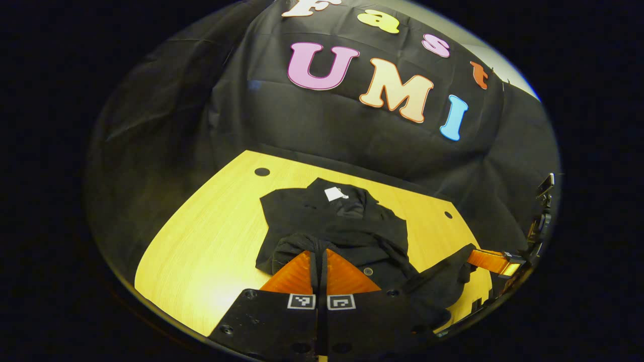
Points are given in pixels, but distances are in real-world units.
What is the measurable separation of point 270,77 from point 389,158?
2.390 feet

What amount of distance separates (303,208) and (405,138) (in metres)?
0.614

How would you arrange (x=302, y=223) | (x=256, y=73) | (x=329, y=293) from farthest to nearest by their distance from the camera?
(x=256, y=73) → (x=302, y=223) → (x=329, y=293)

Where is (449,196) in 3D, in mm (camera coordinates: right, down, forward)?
(744, 92, 710)

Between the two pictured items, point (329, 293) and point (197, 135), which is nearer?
point (329, 293)

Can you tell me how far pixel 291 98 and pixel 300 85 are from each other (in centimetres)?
8.0

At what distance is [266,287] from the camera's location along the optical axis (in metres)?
0.078

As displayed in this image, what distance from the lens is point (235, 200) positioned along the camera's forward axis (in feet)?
1.166

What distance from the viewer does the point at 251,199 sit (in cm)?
37.5

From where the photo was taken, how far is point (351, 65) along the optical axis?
1.600 feet

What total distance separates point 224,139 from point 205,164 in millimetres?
191

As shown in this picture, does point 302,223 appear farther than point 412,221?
No

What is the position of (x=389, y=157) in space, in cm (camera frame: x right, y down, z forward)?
(34.0, -14.4, 73.7)

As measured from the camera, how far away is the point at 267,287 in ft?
0.257

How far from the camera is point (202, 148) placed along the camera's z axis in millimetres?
641

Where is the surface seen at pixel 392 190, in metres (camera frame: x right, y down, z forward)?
(0.284, 0.033, 0.593)

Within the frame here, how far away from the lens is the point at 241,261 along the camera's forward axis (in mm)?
228

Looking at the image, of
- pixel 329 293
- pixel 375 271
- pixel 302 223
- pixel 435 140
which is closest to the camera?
pixel 329 293

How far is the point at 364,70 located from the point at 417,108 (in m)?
0.312

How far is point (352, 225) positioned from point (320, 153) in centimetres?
50.2

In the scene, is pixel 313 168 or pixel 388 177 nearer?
pixel 313 168

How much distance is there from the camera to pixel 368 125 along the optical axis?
65.5cm

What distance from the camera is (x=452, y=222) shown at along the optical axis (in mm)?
488
